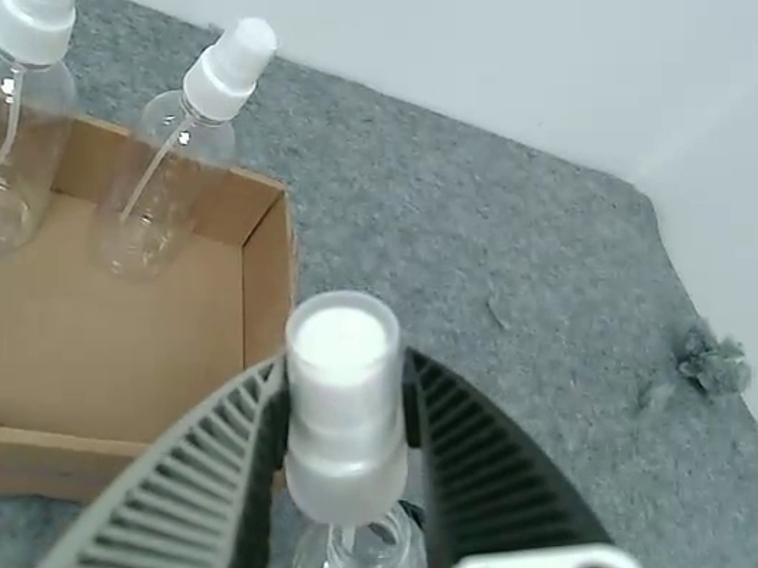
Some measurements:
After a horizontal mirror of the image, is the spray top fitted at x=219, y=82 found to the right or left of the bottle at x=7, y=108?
left
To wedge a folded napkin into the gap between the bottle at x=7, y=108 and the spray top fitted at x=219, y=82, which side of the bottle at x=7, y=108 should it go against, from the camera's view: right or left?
right
